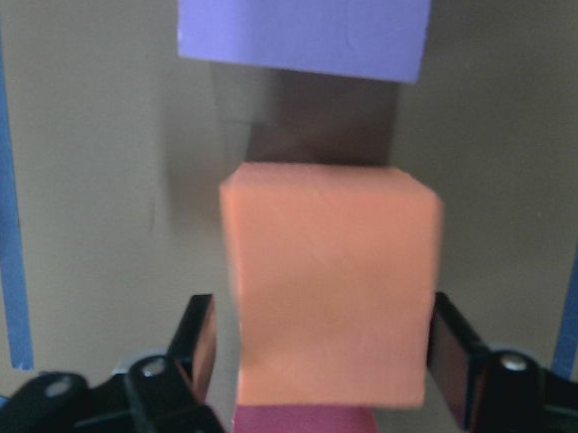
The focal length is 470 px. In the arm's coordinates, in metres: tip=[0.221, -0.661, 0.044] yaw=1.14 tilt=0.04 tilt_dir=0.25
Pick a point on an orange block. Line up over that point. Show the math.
Orange block: at (327, 295)
Going straight down, the gripper lands at: (319, 312)
Offset right in the picture ≈ 0.001 m
Offset up in the picture ≈ 0.016 m
Picture right, in the arm's axes = (cos(yaw), sin(yaw)) = (cos(1.14), sin(1.14)) = (0.418, 0.909)
Picture up, in the arm's axes = (-sin(yaw), cos(yaw)) = (-0.909, 0.418)
Move = offset right × picture right + offset up × picture up = 0.001 × (0.418, 0.909) + 0.016 × (-0.909, 0.418) = (-0.014, 0.008) m
Target = tip + move = (0.221, -0.661) + (-0.014, 0.008) = (0.207, -0.653) m
Distance to move = √((-0.014)² + 0.008²) = 0.016 m
Lined up already (within 0.02 m)? 0.016 < 0.02, so yes
